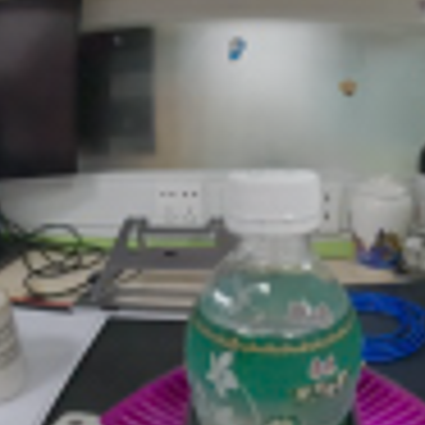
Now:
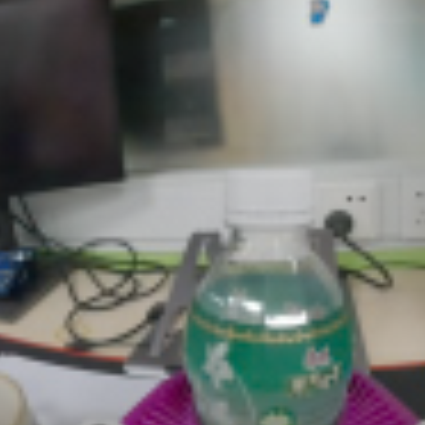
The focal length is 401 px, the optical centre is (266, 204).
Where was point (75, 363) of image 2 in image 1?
[32, 306]
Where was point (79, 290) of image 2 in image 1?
[33, 261]
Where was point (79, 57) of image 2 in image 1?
[50, 72]
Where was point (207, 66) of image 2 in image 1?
[147, 88]
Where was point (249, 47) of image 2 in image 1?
[180, 75]
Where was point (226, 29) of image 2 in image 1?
[164, 60]
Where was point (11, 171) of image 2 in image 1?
out of view
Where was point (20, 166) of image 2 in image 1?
out of view
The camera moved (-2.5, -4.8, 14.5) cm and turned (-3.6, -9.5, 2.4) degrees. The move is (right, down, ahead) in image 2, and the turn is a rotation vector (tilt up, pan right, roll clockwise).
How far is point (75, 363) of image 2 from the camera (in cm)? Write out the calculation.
Same point in image 1: (32, 306)
Lens distortion: too large to triangulate
Depth ≈ 36.0 cm
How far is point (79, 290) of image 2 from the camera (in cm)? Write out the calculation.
Same point in image 1: (33, 261)
Lens distortion: too large to triangulate
Depth ≈ 53.3 cm
